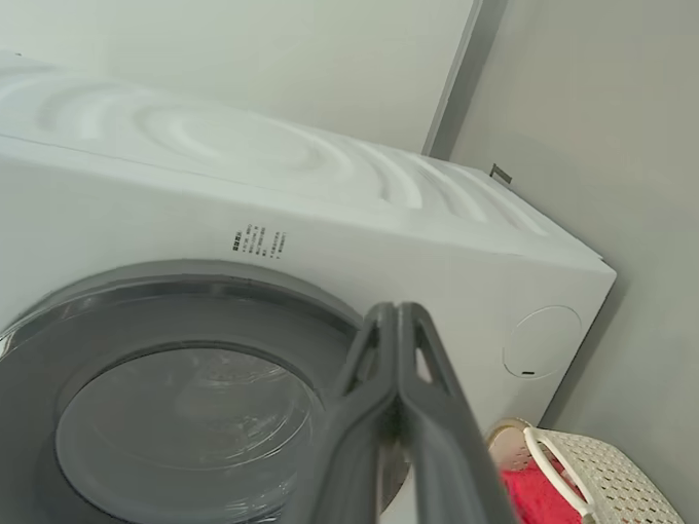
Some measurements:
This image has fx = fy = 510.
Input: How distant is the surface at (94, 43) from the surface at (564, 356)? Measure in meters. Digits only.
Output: 0.847
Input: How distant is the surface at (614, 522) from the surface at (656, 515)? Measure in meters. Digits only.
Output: 0.062
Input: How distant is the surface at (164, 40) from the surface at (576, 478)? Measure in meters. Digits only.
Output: 0.858
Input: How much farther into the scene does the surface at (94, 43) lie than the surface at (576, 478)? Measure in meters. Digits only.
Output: 0.434
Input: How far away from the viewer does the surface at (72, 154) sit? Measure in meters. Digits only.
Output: 0.371
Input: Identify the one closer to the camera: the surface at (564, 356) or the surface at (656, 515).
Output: surface at (656, 515)
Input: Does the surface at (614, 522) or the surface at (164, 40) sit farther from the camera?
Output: surface at (164, 40)
